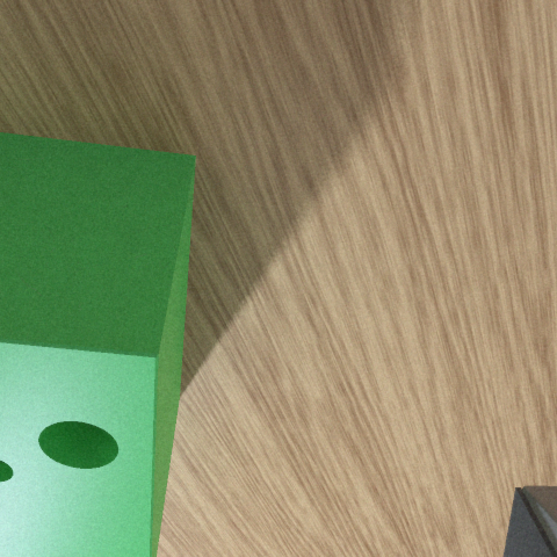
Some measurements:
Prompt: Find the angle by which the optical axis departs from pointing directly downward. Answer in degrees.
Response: 40

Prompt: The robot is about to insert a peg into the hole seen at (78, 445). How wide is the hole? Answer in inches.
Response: 0.6

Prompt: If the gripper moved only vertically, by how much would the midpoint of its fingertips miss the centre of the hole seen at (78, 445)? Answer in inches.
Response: 1.4

